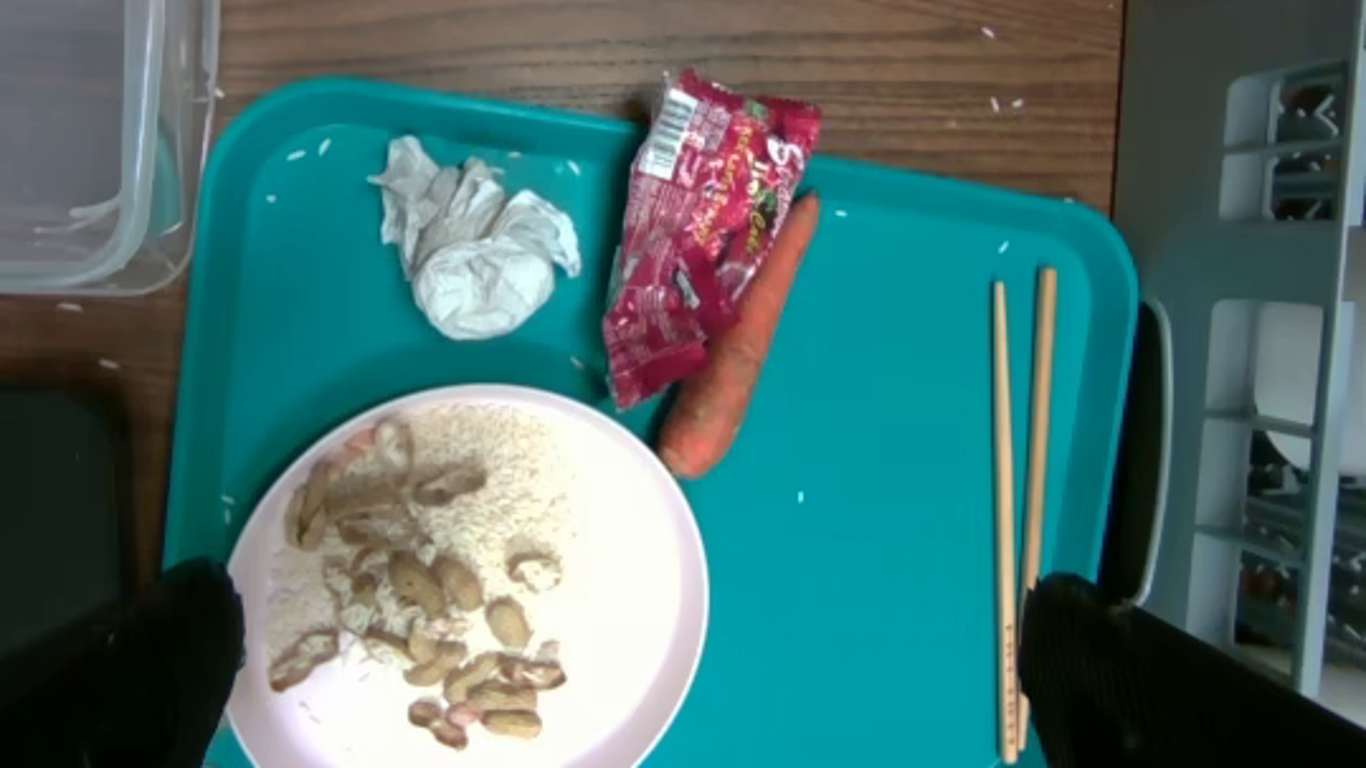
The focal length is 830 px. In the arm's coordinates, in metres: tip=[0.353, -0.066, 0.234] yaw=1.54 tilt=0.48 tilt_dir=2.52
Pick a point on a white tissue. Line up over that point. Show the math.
White tissue: pixel (482, 244)
Going straight down, the gripper lands at: (460, 361)
Gap right in the image: about 0.006 m
Gap up in the image: about 0.045 m
Image right, in the arm's axes = (cos(yaw), sin(yaw)) = (cos(1.54), sin(1.54)) = (0.031, 1.000)
Image up, in the arm's axes = (-sin(yaw), cos(yaw)) = (-1.000, 0.031)
Move = gap right * image right + gap up * image up = 0.006 * (0.031, 1.000) + 0.045 * (-1.000, 0.031) = (-0.045, 0.007) m
Target = tip + move = (0.353, -0.066) + (-0.045, 0.007) = (0.308, -0.059) m
Length of the move = sqrt((-0.045)^2 + 0.007^2) = 0.046 m
Lined up before the move (within 0.02 m)? 0.046 >= 0.02, so no
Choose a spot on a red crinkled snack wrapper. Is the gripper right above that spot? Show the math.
Red crinkled snack wrapper: pixel (723, 155)
Going straight down, the gripper lands at: (460, 361)
Gap right in the image: about 0.097 m
Gap up in the image: about 0.081 m
Image right, in the arm's axes = (cos(yaw), sin(yaw)) = (cos(1.54), sin(1.54)) = (0.031, 1.000)
Image up, in the arm's axes = (-sin(yaw), cos(yaw)) = (-1.000, 0.031)
Move = gap right * image right + gap up * image up = 0.097 * (0.031, 1.000) + 0.081 * (-1.000, 0.031) = (-0.078, 0.100) m
Target = tip + move = (0.353, -0.066) + (-0.078, 0.100) = (0.275, 0.034) m
Length of the move = sqrt((-0.078)^2 + 0.100^2) = 0.127 m
Lined up (within 0.02 m)? 0.127 >= 0.02, so no
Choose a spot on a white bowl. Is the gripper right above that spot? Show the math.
White bowl: pixel (612, 708)
Going straight down, the gripper lands at: (460, 361)
Gap right in the image: about 0.061 m
Gap up in the image: about -0.148 m
Image right, in the arm's axes = (cos(yaw), sin(yaw)) = (cos(1.54), sin(1.54)) = (0.031, 1.000)
Image up, in the arm's axes = (-sin(yaw), cos(yaw)) = (-1.000, 0.031)
Move = gap right * image right + gap up * image up = 0.061 * (0.031, 1.000) + (-0.148) * (-1.000, 0.031) = (0.150, 0.056) m
Target = tip + move = (0.353, -0.066) + (0.150, 0.056) = (0.503, -0.010) m
Length of the move = sqrt(0.150^2 + 0.056^2) = 0.160 m
Lined up (within 0.02 m)? 0.160 >= 0.02, so no
